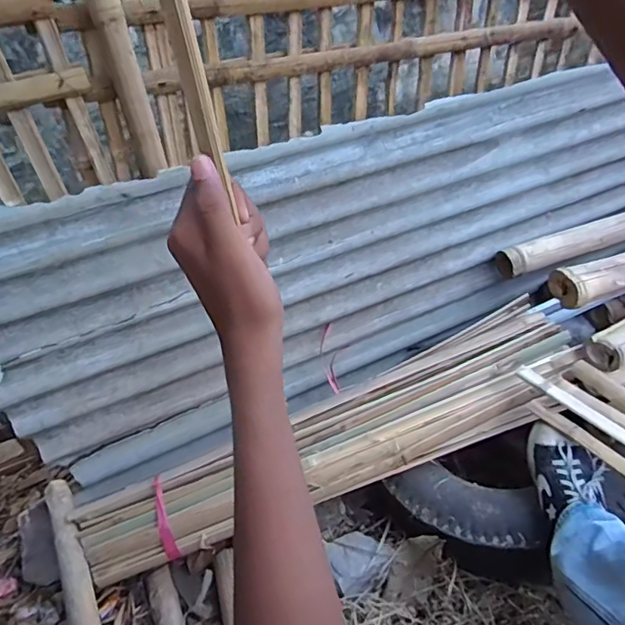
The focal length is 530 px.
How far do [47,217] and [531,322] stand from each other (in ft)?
2.954

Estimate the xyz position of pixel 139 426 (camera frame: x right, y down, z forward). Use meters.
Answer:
(-0.354, 0.234, 1.075)

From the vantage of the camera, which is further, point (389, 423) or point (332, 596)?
point (389, 423)

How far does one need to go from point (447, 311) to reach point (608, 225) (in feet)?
1.330

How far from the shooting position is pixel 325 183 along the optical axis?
1.011m

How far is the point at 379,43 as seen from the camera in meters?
1.125

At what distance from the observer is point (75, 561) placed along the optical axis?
0.902m

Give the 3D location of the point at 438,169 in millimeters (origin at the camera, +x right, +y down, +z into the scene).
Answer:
(266, -301, 1107)

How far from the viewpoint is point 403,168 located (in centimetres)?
107.1

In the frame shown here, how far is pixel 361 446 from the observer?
0.968 m

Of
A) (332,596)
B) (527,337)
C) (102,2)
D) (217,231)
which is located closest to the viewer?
(217,231)

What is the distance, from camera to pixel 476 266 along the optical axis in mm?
1244

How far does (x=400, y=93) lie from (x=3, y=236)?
87.6 cm

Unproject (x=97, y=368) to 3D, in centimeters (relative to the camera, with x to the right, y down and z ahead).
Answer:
(-40.0, 10.5, 98.1)

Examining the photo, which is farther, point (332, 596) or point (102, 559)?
point (102, 559)

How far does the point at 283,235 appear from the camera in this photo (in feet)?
3.337

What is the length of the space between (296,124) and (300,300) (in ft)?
1.279

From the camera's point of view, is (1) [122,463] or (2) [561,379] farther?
(1) [122,463]

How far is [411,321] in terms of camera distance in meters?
1.245

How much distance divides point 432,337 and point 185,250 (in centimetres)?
102.0

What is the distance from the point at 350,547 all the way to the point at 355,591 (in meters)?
0.077

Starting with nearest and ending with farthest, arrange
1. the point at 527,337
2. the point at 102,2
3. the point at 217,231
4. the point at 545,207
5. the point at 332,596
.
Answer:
the point at 217,231 → the point at 332,596 → the point at 102,2 → the point at 527,337 → the point at 545,207

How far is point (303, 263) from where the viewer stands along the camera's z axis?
1.068m
